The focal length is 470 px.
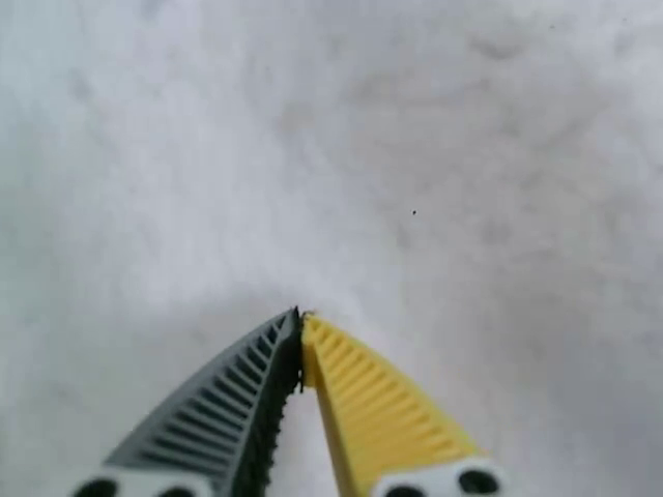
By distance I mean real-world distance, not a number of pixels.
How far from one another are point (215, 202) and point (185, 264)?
2.2 centimetres

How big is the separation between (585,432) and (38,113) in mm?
198

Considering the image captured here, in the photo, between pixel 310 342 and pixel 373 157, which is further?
pixel 373 157

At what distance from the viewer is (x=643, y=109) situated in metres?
0.14

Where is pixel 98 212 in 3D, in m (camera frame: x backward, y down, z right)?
(-0.151, -0.012, -0.075)

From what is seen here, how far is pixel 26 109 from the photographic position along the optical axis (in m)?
0.16

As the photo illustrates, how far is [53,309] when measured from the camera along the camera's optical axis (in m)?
0.15

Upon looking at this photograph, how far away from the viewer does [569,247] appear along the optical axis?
0.460 ft

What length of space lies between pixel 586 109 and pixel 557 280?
54mm

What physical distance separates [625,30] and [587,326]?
94mm

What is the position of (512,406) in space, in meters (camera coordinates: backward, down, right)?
(-0.136, 0.045, 0.052)

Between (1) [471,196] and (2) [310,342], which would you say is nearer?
(2) [310,342]

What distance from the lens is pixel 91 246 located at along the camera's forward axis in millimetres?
150

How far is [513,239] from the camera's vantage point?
14.2 cm

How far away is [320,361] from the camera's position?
0.351 feet

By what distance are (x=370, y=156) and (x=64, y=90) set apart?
105 millimetres

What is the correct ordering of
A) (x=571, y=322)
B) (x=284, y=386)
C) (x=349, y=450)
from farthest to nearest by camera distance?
(x=571, y=322) → (x=284, y=386) → (x=349, y=450)

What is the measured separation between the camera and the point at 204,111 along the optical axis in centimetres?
15.3

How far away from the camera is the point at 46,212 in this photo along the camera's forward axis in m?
0.15

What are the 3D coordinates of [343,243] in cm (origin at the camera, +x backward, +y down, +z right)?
(-14.5, -0.2, 0.3)

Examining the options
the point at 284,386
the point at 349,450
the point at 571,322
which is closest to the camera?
the point at 349,450

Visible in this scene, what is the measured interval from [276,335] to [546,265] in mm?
83
